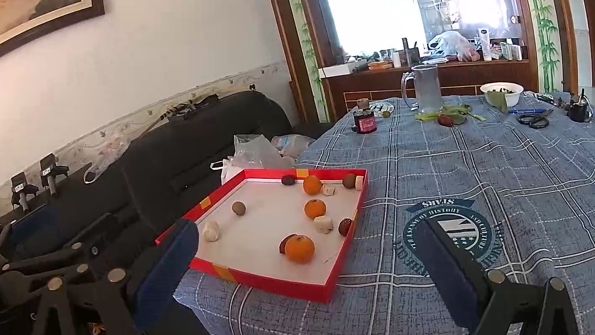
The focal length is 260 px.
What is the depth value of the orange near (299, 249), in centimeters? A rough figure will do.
28 centimeters
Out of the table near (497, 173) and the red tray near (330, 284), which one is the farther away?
the table
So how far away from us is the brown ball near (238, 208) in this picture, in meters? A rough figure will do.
0.40 meters
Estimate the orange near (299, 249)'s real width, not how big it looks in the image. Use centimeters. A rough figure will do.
4 centimeters
